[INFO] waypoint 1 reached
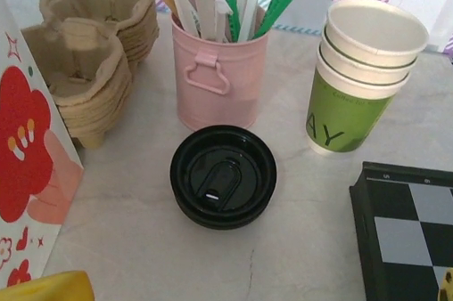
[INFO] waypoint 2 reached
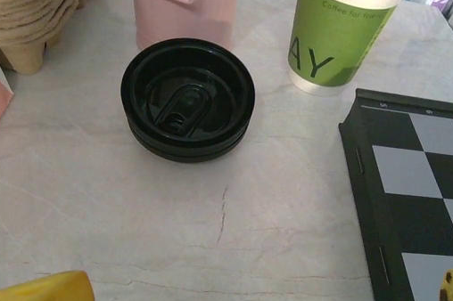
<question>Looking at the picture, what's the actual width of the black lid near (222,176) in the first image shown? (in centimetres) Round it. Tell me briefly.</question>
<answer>Just about 9 centimeters.</answer>
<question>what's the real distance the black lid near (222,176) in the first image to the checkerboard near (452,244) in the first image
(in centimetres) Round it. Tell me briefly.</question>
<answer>roughly 20 centimeters</answer>
